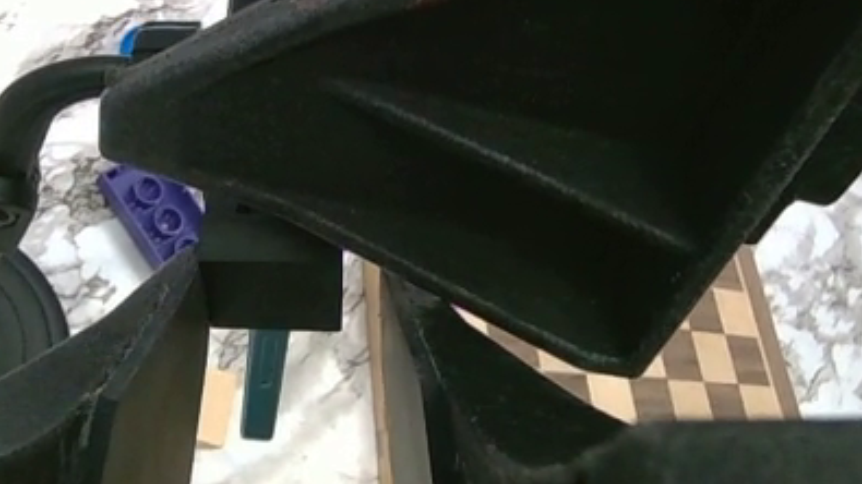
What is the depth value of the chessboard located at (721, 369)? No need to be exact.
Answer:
The chessboard located at (721, 369) sits about 49 cm away.
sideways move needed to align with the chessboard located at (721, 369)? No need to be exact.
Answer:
My estimate is 23 cm to the right.
